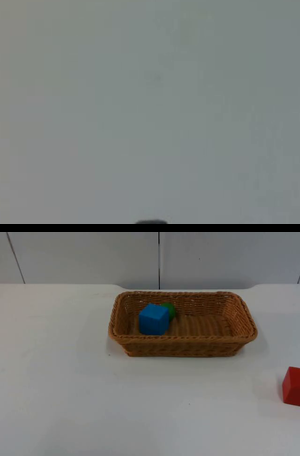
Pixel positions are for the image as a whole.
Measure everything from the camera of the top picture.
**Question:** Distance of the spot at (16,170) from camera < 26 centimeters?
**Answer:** no

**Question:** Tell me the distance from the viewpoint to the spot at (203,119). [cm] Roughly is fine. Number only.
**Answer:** 48

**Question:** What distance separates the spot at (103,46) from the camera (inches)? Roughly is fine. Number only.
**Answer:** 21

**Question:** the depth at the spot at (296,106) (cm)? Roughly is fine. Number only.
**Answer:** 48

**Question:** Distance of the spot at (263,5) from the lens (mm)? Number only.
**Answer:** 550

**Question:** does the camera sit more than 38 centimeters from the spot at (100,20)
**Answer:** yes

